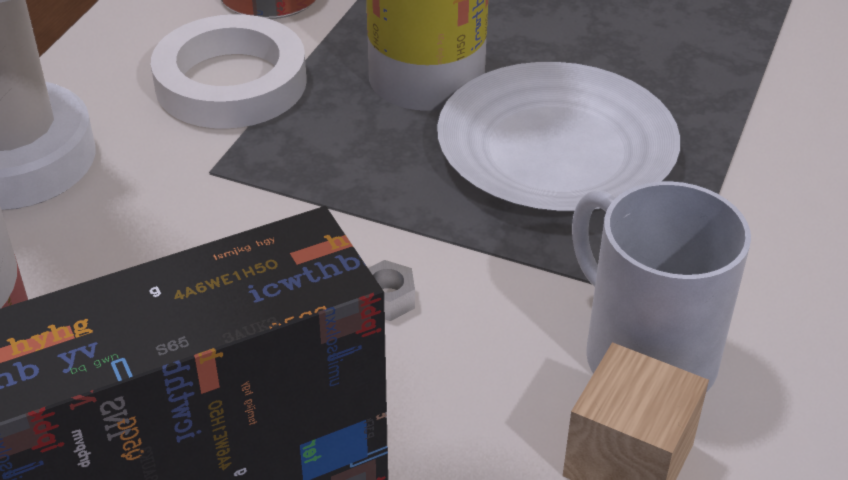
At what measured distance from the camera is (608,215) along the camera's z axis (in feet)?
2.213

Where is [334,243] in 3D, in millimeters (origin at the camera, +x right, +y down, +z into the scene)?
(-37, 1, 508)

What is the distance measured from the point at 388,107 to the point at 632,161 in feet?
0.604

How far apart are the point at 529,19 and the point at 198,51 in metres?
0.265

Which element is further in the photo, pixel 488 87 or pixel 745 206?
pixel 488 87

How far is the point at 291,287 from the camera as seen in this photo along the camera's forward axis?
0.489m

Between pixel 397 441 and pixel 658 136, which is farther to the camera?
pixel 658 136

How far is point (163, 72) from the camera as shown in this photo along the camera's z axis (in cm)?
90.2

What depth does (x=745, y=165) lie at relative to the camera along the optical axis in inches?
34.23

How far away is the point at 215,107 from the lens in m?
0.880

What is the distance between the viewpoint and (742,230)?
67.1cm

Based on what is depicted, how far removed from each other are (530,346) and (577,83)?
253 millimetres

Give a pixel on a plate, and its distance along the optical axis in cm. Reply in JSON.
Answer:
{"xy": [557, 134], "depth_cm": 88.4}

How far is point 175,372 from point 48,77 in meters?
0.545

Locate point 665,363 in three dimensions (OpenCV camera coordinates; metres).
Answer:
(0.128, 0.066, 0.660)

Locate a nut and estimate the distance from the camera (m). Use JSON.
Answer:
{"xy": [398, 282], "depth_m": 0.771}

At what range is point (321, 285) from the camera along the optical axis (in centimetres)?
49.0

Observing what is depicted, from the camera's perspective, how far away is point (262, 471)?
524 mm

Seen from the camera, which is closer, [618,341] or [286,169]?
[618,341]
